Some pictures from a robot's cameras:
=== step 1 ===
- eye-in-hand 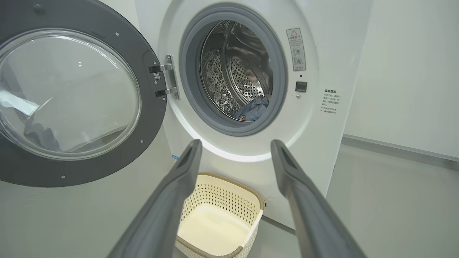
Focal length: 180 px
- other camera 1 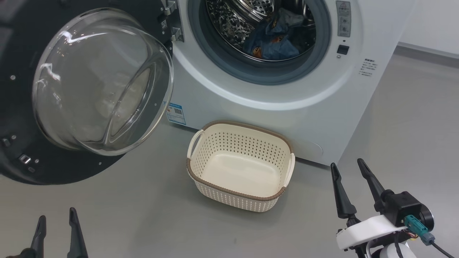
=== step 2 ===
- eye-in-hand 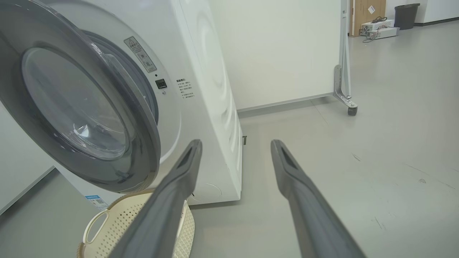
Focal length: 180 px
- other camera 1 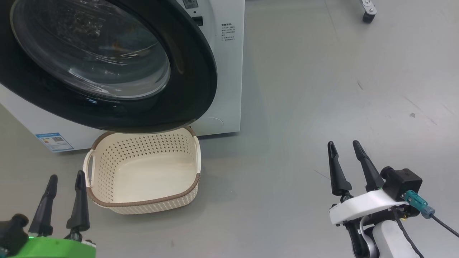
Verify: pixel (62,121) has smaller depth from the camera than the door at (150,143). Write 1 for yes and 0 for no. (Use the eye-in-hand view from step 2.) 0
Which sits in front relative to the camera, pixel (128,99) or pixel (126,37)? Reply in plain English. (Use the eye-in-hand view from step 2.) That's pixel (128,99).
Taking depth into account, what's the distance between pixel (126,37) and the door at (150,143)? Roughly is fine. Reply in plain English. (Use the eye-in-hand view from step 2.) That's roughly 9 inches.
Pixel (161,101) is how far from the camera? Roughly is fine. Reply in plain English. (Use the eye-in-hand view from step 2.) Roughly 17 inches from the viewpoint.
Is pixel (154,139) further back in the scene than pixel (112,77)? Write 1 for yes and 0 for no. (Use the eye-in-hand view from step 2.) 1
